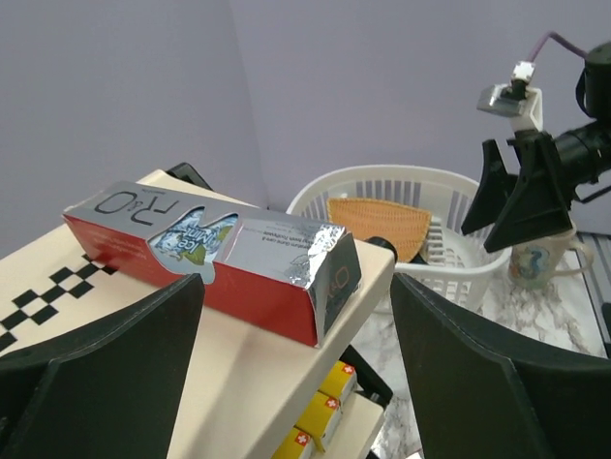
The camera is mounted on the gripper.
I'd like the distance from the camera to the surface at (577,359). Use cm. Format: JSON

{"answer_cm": 6.4}

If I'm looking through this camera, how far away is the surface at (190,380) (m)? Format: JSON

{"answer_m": 0.186}

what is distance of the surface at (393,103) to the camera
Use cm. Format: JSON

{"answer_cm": 80.6}

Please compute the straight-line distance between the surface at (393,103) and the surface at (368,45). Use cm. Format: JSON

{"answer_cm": 12.7}

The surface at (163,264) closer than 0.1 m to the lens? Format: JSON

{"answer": false}

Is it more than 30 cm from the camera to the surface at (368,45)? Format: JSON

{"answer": true}

